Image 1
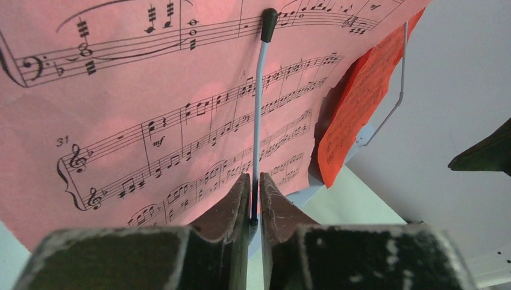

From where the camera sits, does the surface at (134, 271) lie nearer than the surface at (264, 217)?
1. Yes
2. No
1.
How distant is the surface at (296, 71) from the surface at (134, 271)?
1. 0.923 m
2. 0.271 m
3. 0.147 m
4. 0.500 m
3.
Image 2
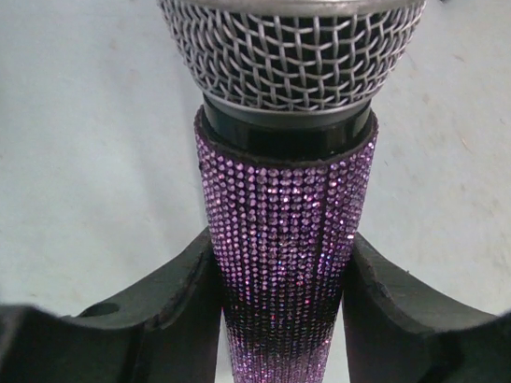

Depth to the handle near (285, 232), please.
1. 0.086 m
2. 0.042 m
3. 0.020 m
1.
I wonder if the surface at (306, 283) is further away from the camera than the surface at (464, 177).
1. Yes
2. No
2.
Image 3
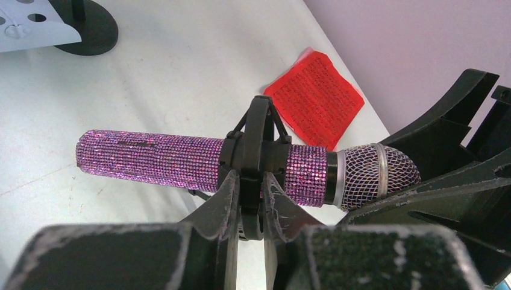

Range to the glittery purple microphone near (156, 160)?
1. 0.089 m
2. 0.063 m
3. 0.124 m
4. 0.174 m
4.
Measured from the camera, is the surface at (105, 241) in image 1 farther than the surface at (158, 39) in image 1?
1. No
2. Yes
1.
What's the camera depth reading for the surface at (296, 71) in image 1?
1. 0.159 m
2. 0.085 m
1.
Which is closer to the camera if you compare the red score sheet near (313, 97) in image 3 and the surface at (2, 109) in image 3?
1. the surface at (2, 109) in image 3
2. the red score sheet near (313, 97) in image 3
1.
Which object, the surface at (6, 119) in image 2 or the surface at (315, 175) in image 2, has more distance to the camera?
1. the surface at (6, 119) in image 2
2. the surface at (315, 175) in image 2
1.
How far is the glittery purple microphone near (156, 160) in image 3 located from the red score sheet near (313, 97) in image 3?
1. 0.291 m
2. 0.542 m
2.
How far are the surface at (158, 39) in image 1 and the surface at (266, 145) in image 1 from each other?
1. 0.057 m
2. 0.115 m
2.
